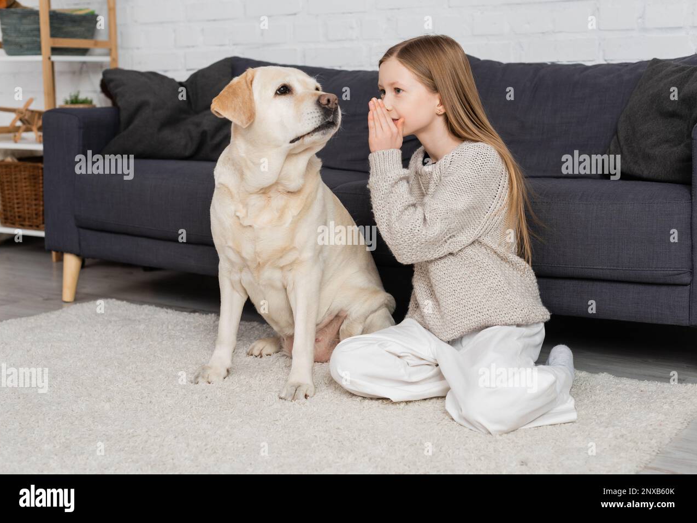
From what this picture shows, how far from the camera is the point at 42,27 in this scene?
12.1ft

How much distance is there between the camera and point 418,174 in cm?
195

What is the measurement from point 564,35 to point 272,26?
142 cm

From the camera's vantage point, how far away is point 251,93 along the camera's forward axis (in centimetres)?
182

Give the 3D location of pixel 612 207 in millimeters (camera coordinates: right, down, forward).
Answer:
(711, -146, 2021)

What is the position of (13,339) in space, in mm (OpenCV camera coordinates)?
(-1045, 244, 2341)

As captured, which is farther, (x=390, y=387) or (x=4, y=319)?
(x=4, y=319)

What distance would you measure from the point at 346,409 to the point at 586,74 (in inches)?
61.4

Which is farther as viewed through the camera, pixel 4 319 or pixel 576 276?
pixel 4 319

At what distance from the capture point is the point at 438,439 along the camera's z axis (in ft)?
5.22

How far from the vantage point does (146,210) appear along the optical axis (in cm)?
272

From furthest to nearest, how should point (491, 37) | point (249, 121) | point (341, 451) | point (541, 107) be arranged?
point (491, 37), point (541, 107), point (249, 121), point (341, 451)

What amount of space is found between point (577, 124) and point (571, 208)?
60 cm

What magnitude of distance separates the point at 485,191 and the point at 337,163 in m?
1.16

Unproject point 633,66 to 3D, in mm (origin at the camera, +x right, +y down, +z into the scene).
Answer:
(982, -669, 2584)

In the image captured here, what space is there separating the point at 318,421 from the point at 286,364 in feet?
1.50

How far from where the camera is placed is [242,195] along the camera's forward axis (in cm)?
192

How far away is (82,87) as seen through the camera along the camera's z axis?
168 inches

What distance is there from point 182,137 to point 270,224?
1319 mm

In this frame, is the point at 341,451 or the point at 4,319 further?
the point at 4,319

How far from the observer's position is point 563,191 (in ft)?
6.94

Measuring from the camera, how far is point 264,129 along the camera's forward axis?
1832 mm

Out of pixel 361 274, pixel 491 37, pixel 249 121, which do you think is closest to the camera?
pixel 249 121
